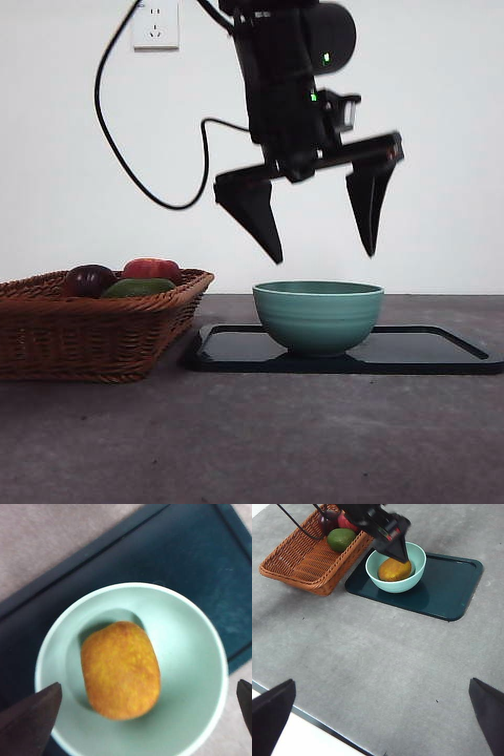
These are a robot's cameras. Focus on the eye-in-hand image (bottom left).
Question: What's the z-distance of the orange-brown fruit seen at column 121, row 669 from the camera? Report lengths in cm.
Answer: 16.1 centimetres.

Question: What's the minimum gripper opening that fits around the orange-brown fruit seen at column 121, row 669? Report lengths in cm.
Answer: 5.4 centimetres.

